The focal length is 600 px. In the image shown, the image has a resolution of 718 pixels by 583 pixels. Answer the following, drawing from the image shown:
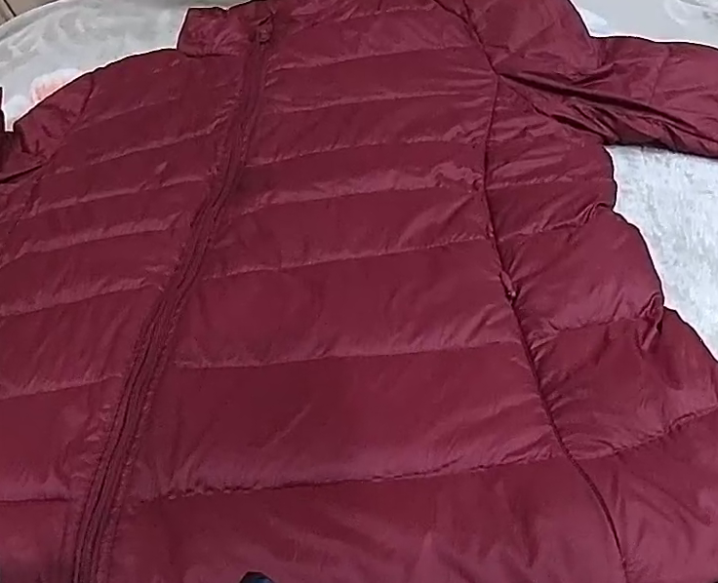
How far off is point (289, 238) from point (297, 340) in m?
0.09

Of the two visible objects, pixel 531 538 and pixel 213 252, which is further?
pixel 213 252

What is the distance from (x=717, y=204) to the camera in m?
0.36

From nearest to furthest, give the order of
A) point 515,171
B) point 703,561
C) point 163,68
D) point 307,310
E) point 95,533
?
1. point 703,561
2. point 95,533
3. point 307,310
4. point 515,171
5. point 163,68

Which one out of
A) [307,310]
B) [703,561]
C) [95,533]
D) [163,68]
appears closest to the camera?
[703,561]

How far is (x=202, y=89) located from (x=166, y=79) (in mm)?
58

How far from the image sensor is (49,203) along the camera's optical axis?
446 mm

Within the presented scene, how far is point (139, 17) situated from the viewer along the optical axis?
2.066 ft

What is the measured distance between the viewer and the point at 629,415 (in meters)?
0.24

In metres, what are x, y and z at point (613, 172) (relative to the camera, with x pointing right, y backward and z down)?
(0.166, -0.380, -0.087)

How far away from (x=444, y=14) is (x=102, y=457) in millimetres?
448

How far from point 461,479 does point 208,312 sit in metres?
0.17

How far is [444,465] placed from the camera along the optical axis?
23.3 cm

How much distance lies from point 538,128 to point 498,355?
222mm

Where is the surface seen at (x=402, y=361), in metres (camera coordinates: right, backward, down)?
(0.020, -0.275, 0.032)

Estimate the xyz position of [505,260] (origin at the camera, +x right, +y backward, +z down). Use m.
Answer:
(0.078, -0.319, -0.017)

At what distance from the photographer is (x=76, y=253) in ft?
1.27

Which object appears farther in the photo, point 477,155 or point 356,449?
point 477,155

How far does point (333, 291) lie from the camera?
317 mm

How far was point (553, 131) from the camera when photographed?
0.42 m

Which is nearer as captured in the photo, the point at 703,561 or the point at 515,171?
the point at 703,561

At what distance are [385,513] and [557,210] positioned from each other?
8.38 inches

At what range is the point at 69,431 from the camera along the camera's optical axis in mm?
270
